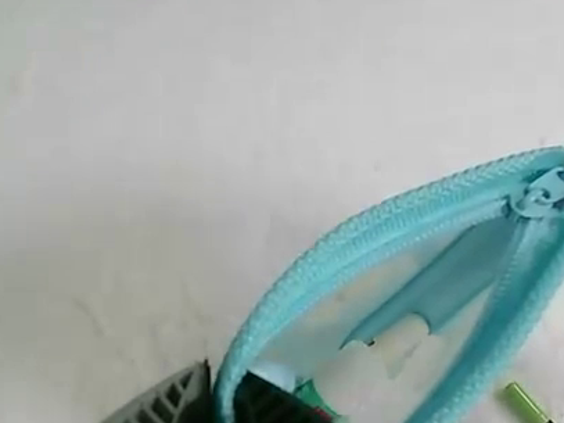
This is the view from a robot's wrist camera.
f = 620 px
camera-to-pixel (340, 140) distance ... 40 cm
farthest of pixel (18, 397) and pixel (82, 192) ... Pixel (82, 192)
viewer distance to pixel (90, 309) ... 34 cm
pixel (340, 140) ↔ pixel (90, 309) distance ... 18 cm
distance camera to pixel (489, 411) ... 33 cm
